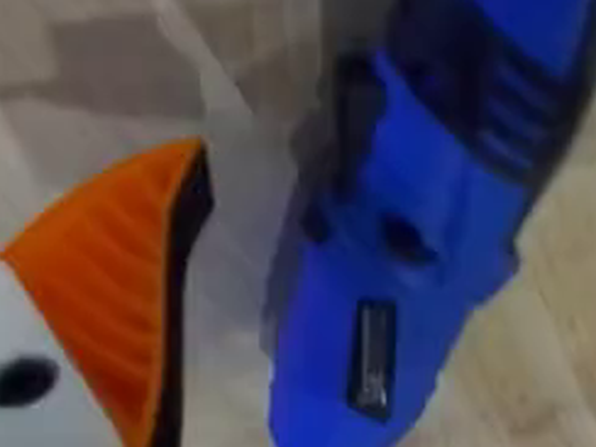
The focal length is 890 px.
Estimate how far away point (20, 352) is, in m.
0.12
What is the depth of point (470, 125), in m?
0.17
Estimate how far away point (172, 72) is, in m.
0.21
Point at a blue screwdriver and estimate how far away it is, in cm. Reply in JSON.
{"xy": [462, 116], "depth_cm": 17.2}
